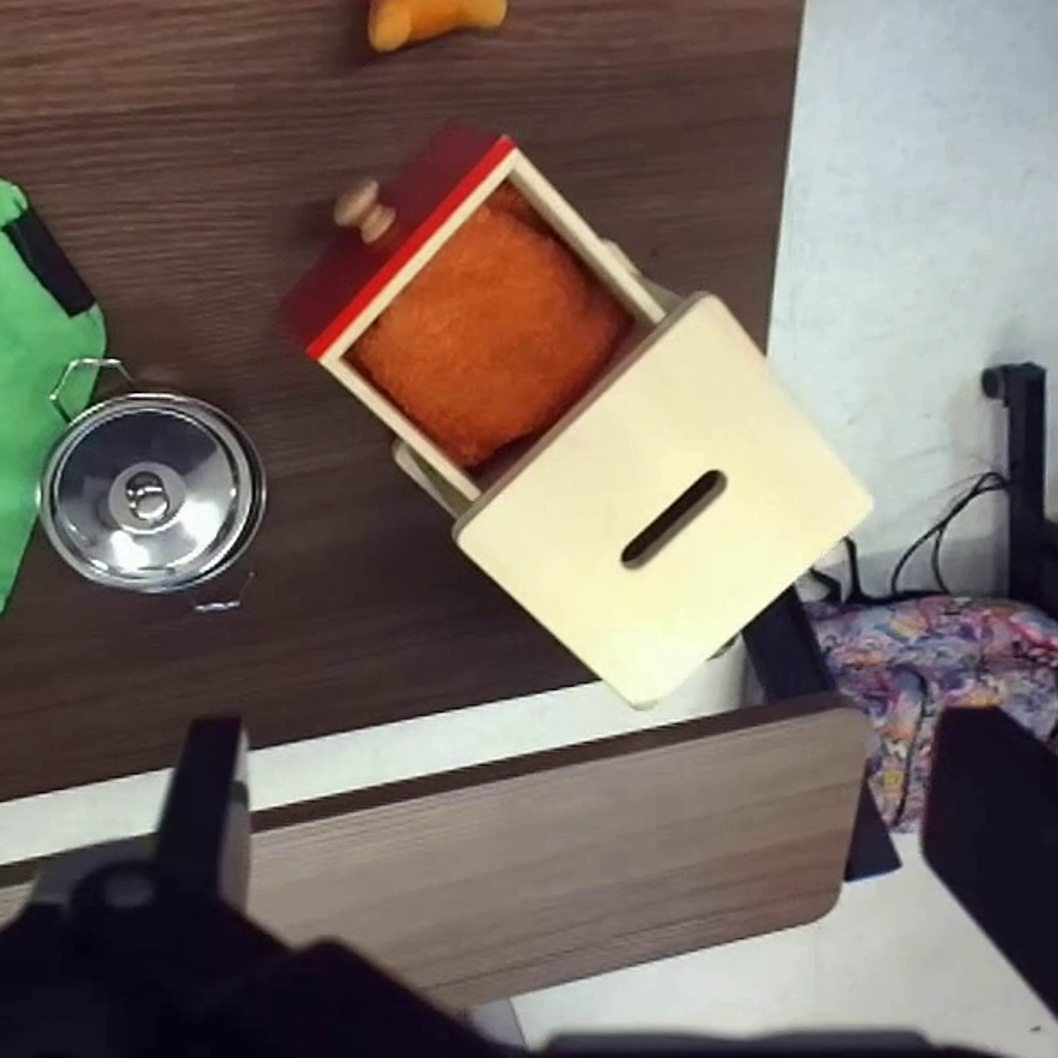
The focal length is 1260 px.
The range from the camera to the pot handle at pixel (86,363) is 22.5 inches.
The picture puts the lid at pixel (148,492) at a depth of 22.7 inches.
The lid at pixel (148,492) is roughly 3.9 inches across.
Measured point to point, the pot handle at pixel (86,363) and the lid at pixel (148,492) are 2.5 inches apart.
